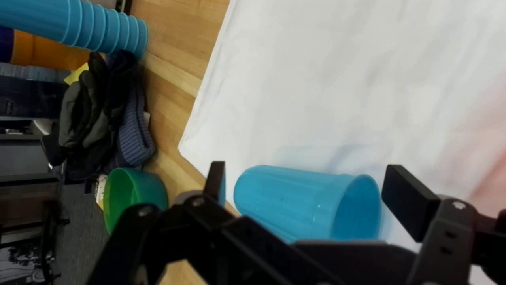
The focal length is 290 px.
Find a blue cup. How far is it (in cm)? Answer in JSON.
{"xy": [292, 200], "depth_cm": 23.1}
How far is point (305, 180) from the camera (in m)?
0.238
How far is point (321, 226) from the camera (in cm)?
20.6
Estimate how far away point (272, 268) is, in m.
0.074
